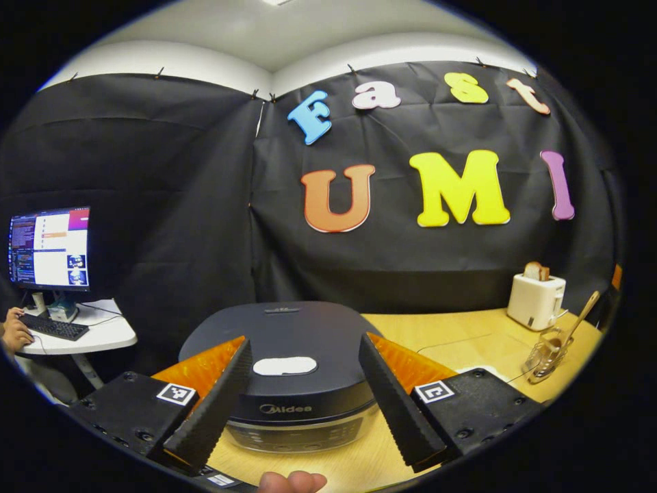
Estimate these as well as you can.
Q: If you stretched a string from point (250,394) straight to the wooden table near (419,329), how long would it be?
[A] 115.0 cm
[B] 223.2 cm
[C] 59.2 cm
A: [C] 59.2 cm
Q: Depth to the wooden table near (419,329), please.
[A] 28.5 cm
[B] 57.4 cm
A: [B] 57.4 cm
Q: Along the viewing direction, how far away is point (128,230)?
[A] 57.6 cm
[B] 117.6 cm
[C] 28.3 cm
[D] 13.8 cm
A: [A] 57.6 cm
